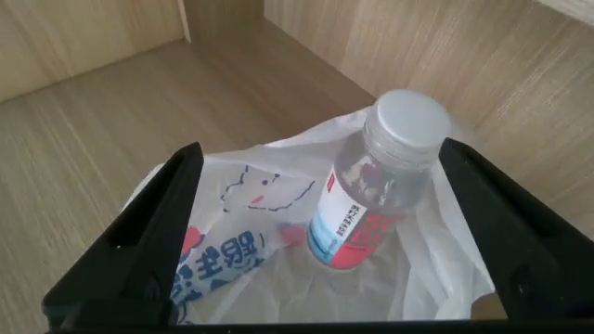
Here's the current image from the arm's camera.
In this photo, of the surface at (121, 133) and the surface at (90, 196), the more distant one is the surface at (121, 133).
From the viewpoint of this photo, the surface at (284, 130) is 0.394m away.
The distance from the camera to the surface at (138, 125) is 0.363m.
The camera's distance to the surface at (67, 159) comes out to 0.323m.
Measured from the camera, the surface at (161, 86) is 0.407m away.
